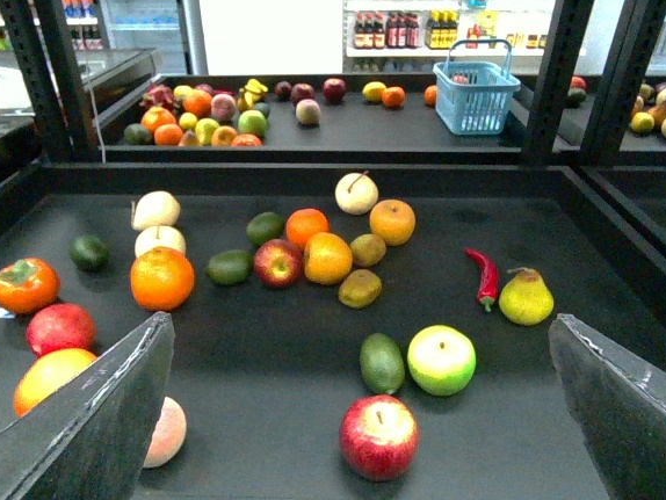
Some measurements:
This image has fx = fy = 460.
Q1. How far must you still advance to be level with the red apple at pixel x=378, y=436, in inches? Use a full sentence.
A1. Along the gripper's pointing direction, the red apple at pixel x=378, y=436 lies ahead of the fingertips by 8.9 inches.

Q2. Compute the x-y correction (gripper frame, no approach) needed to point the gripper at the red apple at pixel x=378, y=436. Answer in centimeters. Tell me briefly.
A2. Shift 5.2 centimeters to the right and 35.3 centimeters down.

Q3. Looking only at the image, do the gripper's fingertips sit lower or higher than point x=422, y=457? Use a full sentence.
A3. The gripper's fingertips are higher in the image.

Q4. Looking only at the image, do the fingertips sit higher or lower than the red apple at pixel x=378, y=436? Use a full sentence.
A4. In the image, the fingertips appear higher than the red apple at pixel x=378, y=436.

